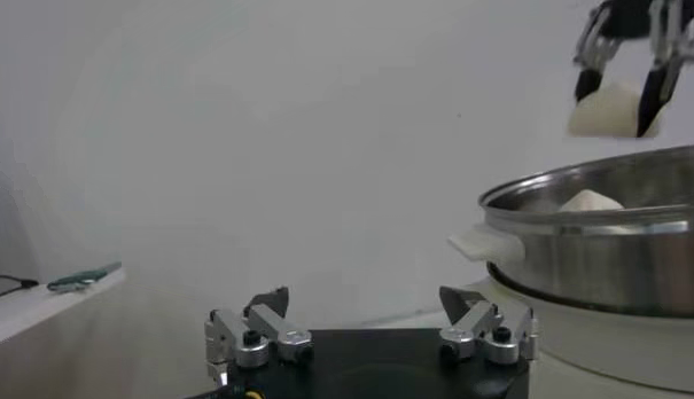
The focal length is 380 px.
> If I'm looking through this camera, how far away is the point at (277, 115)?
0.643 m
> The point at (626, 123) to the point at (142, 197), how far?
0.697 m
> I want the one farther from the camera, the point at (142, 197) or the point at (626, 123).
the point at (142, 197)
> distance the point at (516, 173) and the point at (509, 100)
0.124 m
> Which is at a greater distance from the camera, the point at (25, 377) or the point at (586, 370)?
the point at (25, 377)
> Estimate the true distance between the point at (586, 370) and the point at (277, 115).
0.544 m
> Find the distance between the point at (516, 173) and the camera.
0.649 m
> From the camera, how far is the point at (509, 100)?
0.635 m
